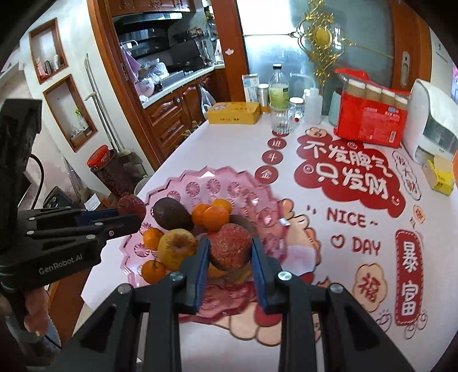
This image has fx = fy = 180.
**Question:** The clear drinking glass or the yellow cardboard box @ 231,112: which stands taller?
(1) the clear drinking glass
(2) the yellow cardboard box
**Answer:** 1

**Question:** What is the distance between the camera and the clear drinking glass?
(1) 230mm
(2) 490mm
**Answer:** 2

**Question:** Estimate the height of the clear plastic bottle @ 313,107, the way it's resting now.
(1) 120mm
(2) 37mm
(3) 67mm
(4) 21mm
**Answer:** 1

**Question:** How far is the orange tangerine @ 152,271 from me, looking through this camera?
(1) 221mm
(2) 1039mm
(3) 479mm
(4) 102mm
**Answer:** 1

